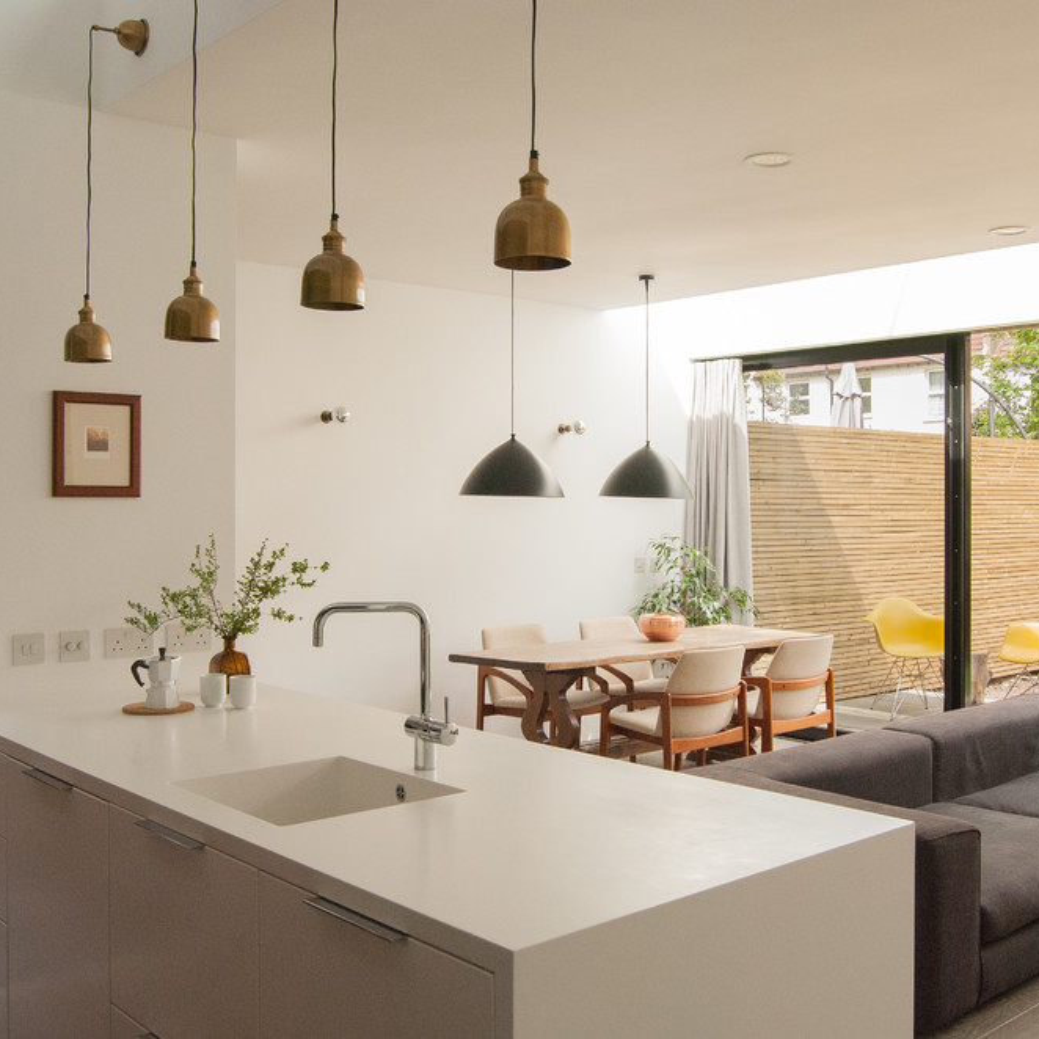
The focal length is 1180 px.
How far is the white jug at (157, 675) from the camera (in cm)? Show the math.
Opposite edges: (159, 647), (159, 711)
Physical size ≈ 17.4 cm
Size in pixels = 711 - 647 = 64 px
Depth = focal length × physical size / size in pixels = 1180 × 17.4 / 64 = 320.8 cm
